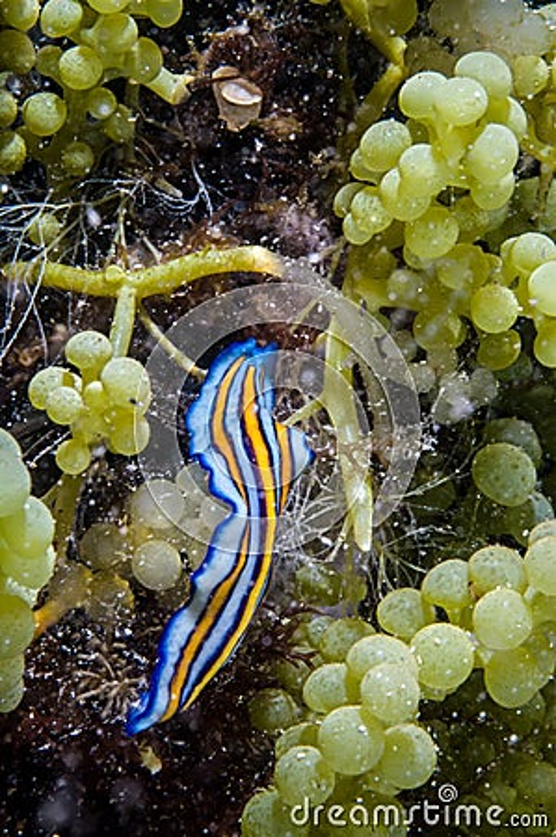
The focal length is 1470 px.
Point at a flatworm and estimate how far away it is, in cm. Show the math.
Position in the image: (238, 540)
Edges: (186, 707), (268, 346)
Span in the image = sqrt((268 - 186)^2 + (707 - 346)^2) = 370 px
Actual span ≈ 2.1 cm
Distance from the camera = focal length * actual span / span in the image = 1470 * 2.1 / 370 = 8.3 cm
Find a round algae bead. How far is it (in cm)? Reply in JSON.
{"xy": [378, 653], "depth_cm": 7.9}
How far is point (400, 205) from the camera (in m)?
0.085
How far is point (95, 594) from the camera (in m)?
0.091
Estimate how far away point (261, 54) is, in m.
0.101
